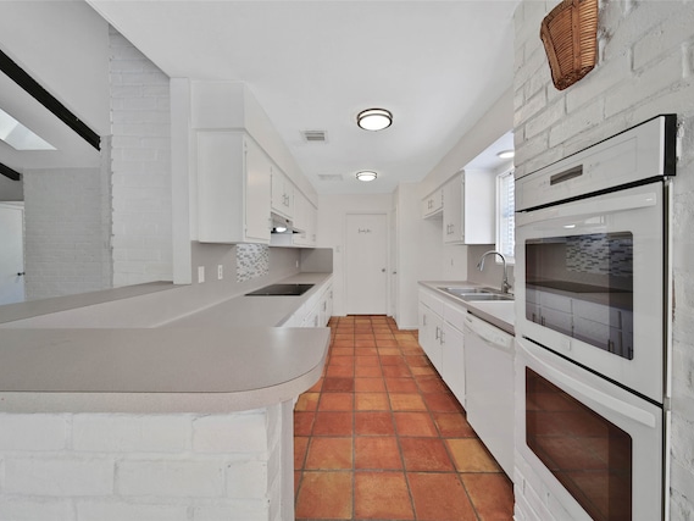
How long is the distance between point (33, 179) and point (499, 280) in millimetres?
5131

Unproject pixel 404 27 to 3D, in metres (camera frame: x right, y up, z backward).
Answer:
(0.28, 1.14, -1.42)

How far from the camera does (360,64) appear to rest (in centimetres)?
169

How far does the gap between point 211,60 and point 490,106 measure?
6.30 feet

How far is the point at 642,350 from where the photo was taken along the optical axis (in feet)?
2.40

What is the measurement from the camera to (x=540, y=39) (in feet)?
3.63

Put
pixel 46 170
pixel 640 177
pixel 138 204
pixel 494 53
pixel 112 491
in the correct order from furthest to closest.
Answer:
pixel 46 170, pixel 138 204, pixel 494 53, pixel 640 177, pixel 112 491

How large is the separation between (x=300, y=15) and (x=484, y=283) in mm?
2751

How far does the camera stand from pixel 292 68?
175 cm

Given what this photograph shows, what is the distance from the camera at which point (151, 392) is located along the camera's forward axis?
55cm

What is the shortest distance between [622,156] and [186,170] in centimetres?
211

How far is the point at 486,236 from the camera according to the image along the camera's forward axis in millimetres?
2768

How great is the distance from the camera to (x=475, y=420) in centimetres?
189

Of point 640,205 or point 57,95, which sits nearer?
point 640,205

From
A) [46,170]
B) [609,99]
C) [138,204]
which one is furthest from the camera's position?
[46,170]

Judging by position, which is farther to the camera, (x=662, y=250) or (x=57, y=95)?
(x=57, y=95)

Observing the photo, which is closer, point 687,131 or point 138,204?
point 687,131

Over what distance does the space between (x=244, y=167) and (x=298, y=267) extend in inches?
141

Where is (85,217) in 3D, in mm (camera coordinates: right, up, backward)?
(-2971, 486, -3310)

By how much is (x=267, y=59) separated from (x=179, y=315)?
154 centimetres

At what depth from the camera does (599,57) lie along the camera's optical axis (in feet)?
2.99

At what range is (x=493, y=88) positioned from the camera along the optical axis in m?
1.94

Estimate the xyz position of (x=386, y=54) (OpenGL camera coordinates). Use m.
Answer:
(0.21, 1.14, -1.60)
